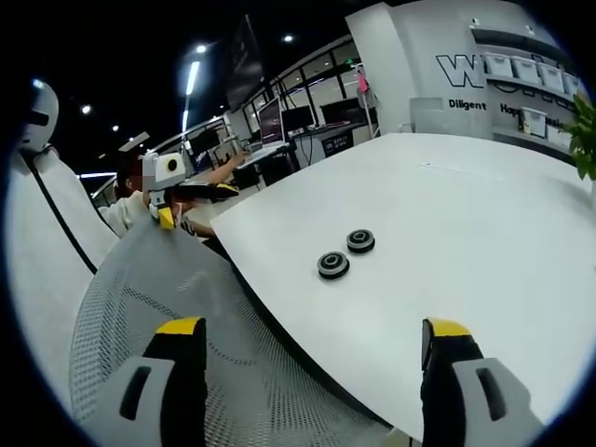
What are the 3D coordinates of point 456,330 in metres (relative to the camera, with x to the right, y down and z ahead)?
(0.077, 0.052, 0.069)

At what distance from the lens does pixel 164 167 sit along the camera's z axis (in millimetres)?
283

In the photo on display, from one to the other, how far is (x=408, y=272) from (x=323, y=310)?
12.0 cm

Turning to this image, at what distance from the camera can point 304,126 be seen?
2649mm

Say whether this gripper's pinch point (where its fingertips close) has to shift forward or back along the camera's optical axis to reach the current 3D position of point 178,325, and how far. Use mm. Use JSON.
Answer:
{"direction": "back", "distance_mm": 46}

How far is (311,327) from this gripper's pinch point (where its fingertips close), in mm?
100

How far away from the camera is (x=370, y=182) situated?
50.3cm

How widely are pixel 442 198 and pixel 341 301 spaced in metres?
0.31

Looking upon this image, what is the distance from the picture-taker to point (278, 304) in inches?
9.98

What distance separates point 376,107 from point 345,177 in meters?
2.38

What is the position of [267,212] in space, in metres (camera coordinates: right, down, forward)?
(-0.105, -0.043, 0.529)

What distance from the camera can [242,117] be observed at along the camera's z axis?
15.060 feet

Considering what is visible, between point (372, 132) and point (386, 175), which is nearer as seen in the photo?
point (386, 175)

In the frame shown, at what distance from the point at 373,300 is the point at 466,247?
0.544 ft

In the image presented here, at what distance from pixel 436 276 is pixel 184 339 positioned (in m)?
0.26

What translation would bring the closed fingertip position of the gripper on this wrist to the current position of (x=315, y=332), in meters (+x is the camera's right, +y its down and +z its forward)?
(0.006, 0.057, 0.077)

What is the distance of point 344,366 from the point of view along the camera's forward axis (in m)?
0.16

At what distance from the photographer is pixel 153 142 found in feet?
12.63

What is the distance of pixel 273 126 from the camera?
2.924 ft

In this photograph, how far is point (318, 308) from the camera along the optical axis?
0.755 feet

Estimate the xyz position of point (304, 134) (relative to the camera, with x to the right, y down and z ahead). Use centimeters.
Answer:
(-1.5, -120.5, 232.3)

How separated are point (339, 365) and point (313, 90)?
4.68 m

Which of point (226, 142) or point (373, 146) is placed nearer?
point (373, 146)

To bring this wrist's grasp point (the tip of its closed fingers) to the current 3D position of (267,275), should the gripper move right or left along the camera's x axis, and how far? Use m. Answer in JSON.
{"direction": "left", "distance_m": 0.067}

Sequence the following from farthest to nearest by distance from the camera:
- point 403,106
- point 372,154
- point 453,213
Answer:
point 403,106 → point 372,154 → point 453,213

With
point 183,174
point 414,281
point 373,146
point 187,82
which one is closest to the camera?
point 414,281

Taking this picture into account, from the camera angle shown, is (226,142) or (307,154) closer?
(307,154)
